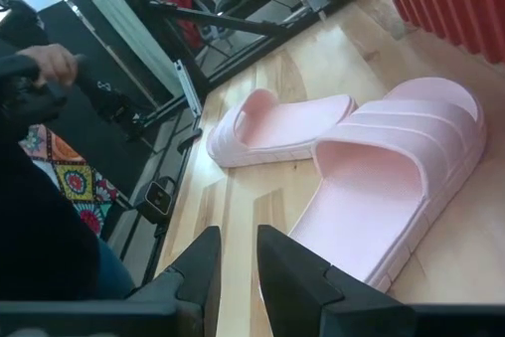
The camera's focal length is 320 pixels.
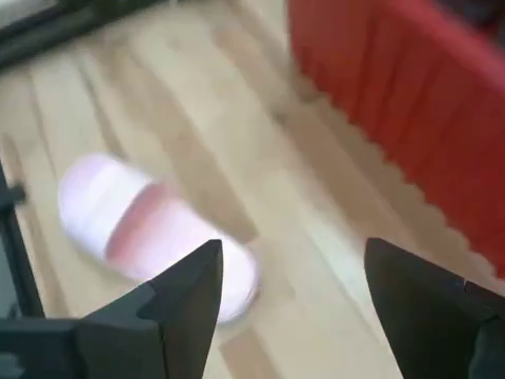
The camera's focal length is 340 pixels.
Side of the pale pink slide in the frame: left.
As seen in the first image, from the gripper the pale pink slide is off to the right.
